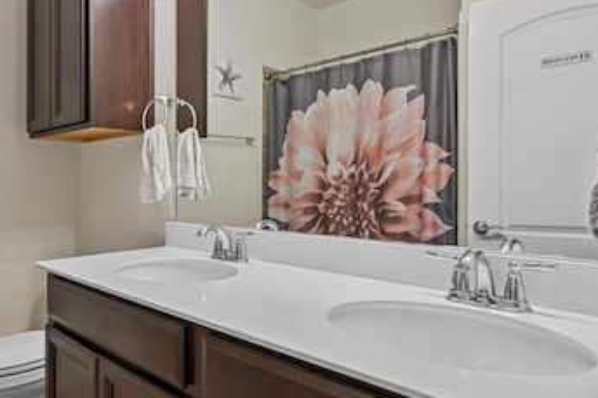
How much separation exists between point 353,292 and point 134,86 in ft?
4.19

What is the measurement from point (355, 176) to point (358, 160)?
0.15ft

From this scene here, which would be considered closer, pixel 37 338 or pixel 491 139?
pixel 491 139

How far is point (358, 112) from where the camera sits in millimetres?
1344

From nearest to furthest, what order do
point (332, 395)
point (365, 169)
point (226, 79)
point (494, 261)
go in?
point (332, 395) → point (494, 261) → point (365, 169) → point (226, 79)

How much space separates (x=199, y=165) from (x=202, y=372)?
3.14 feet

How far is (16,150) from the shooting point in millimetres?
2014

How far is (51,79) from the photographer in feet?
5.91

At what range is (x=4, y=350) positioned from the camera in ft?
5.22

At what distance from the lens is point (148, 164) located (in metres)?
1.68

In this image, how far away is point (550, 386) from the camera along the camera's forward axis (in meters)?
0.65

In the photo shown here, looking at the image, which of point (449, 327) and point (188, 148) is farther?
point (188, 148)

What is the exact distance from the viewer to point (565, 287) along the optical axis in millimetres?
1009

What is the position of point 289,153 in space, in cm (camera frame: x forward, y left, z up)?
(147, 4, 15)

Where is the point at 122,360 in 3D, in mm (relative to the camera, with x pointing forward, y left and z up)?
(1073, 447, -407)

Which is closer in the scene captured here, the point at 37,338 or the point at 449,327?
the point at 449,327

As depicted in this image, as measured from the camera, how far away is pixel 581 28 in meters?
1.01

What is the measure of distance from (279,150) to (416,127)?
1.44 feet

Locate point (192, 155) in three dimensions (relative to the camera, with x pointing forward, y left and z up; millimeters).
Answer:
(1688, 423, 170)

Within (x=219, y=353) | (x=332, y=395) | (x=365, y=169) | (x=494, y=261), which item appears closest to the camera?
(x=332, y=395)

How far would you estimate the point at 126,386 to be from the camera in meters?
1.04

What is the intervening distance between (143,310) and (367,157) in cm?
74

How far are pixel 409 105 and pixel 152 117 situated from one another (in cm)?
112
